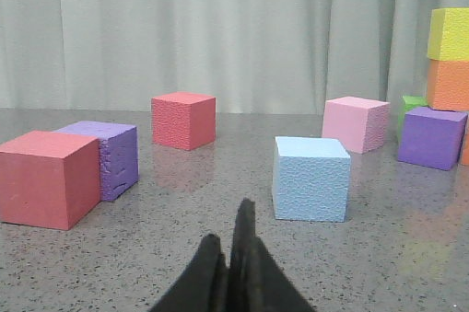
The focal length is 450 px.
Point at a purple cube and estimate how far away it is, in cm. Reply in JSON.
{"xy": [109, 157], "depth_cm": 40.3}
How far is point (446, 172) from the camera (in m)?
0.53
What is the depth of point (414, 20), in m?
0.76
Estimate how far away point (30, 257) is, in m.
0.32
